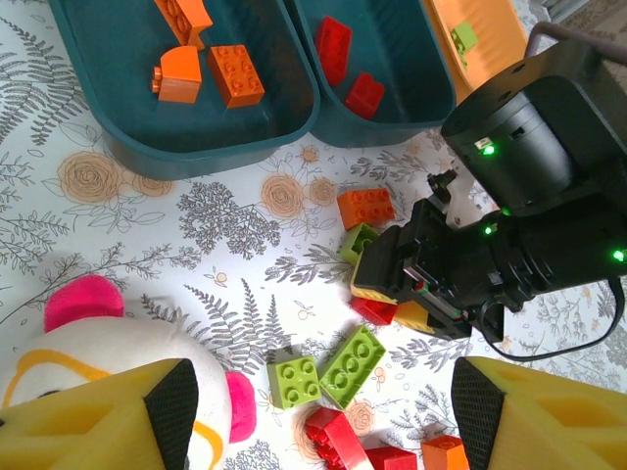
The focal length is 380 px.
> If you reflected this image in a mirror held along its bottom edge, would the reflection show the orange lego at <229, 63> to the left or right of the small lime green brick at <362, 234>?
left
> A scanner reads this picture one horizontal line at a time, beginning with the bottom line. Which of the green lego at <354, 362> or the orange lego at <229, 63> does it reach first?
the green lego
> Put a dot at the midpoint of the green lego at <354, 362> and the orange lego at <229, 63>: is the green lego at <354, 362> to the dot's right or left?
right
